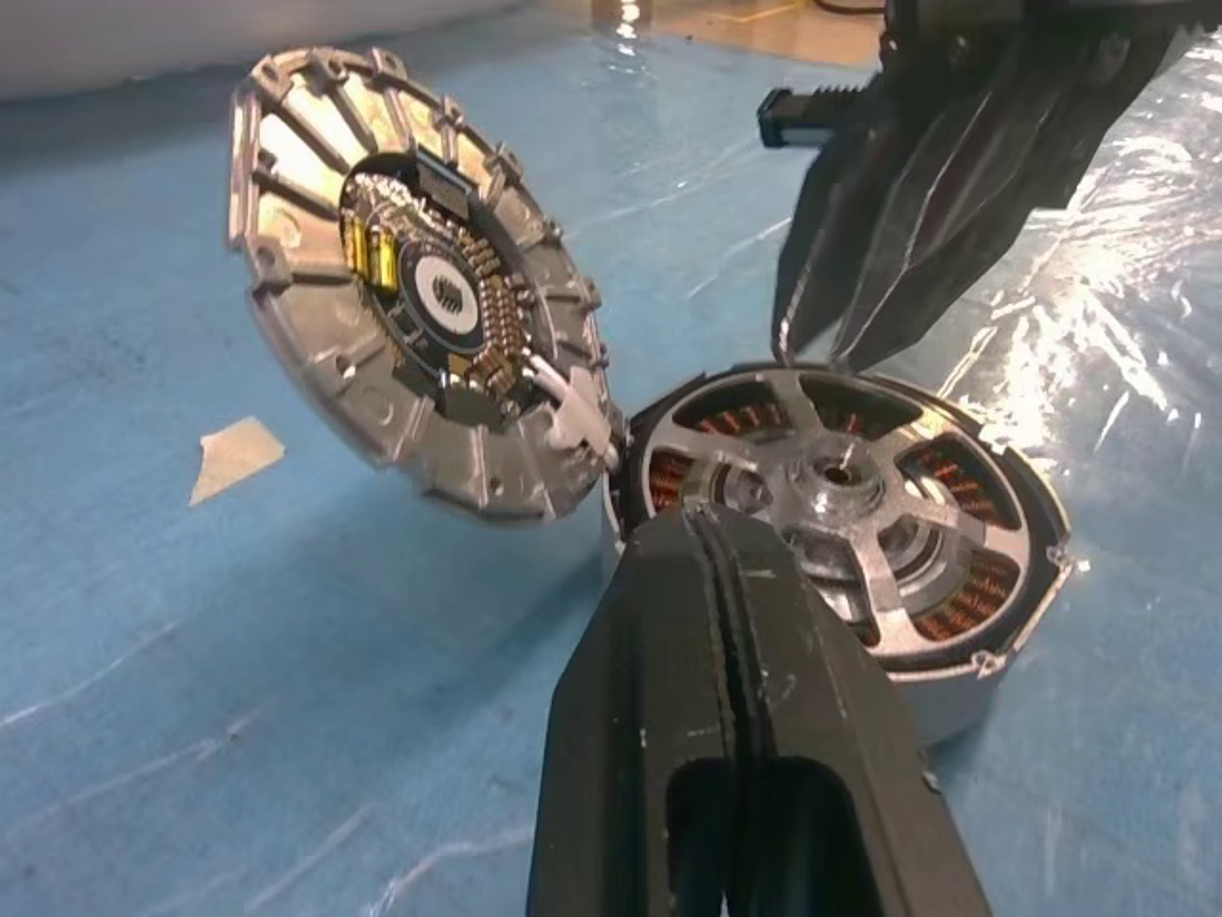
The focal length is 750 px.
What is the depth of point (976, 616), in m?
0.135
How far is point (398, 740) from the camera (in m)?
0.147
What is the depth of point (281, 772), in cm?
14.2
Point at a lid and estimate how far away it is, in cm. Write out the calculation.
Location: (422, 300)
Opposite edges: (273, 58), (556, 517)
Size in the image = sqrt((556 - 273)**2 + (517 - 58)**2) = 539 px
Real size ~ 8.6 cm
Depth = focal length * real size / size in the image = 750 * 8.6 / 539 = 12.0 cm
